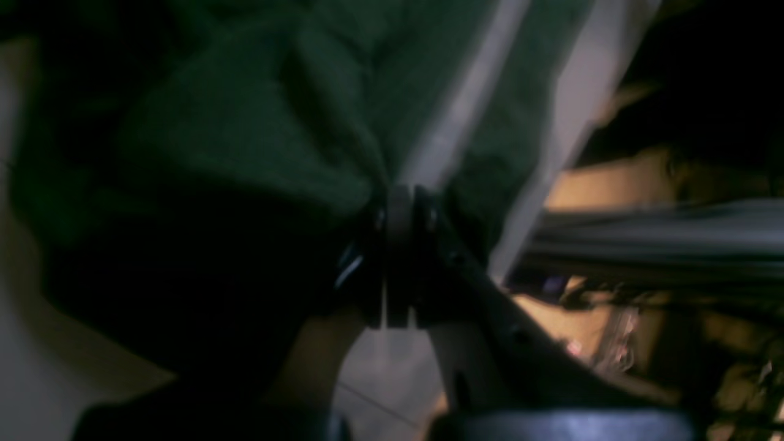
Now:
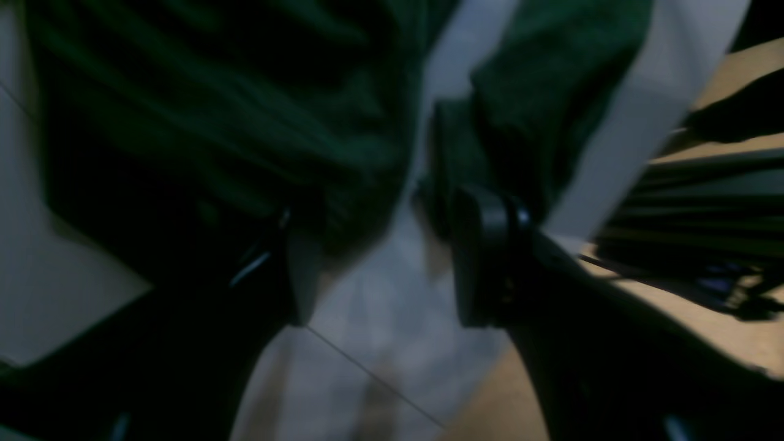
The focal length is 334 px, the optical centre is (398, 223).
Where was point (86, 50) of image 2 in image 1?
[142, 136]
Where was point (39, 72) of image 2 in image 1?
[66, 150]
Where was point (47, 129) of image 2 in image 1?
[79, 212]
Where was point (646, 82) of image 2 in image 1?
[538, 170]
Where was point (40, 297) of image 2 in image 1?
[40, 396]
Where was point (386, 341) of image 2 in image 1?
[388, 371]
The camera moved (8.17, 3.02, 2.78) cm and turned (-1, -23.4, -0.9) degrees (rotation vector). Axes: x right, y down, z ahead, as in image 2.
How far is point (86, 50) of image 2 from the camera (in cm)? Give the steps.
In image 1: (142, 136)
Lens distortion: small
Corrected for the turn = (142, 136) rotated by (1, 23.4, 0.9) degrees = (315, 144)
Shift in x = 315 - 86 = 229 px
Pixels from centre = 315 - 398 = -83 px
Depth = (focal length · move right - pixels from centre · move ahead) / shift = (334 · 8.17 - (-83) · 2.78) / 229 = (2728.78 - (-230.74)) / 229 = 2959.52 / 229 = 12.9 cm
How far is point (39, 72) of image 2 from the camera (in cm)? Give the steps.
In image 1: (66, 150)
Lens distortion: too large to triangulate
Depth ≈ 13.2 cm
